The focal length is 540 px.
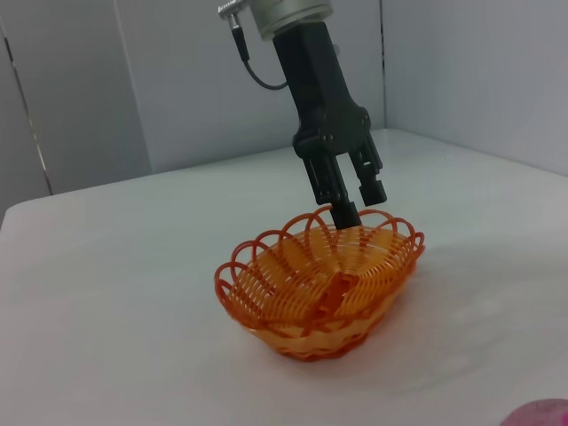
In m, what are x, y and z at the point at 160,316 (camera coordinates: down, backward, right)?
(0.076, -0.401, -0.096)

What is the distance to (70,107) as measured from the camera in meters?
1.10

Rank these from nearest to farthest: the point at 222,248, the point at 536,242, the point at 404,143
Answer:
the point at 536,242 < the point at 222,248 < the point at 404,143

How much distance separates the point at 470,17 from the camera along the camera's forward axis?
66.8cm

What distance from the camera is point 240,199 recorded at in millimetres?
643

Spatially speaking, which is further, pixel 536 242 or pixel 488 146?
pixel 488 146

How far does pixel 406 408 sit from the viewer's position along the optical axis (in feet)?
0.93

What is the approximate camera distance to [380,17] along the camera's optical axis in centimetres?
84.9

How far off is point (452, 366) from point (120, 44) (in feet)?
2.17

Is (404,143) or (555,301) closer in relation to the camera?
(555,301)

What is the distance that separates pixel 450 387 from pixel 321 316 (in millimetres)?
93

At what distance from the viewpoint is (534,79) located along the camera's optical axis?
1.958 feet

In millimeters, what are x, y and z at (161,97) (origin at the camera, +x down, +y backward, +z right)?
(-172, -788, -186)

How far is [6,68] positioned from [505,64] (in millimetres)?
907

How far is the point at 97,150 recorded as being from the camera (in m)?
1.14

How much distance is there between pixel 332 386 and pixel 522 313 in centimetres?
13.8

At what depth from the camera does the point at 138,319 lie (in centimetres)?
40.0

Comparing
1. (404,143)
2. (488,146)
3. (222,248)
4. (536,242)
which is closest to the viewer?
(536,242)

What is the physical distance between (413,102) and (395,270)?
1.679 feet

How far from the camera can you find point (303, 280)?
375 mm

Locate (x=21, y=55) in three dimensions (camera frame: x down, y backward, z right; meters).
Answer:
(-0.306, -1.041, -0.514)

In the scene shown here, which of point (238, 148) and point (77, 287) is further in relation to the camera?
point (238, 148)

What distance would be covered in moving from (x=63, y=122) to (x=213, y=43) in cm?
47.9
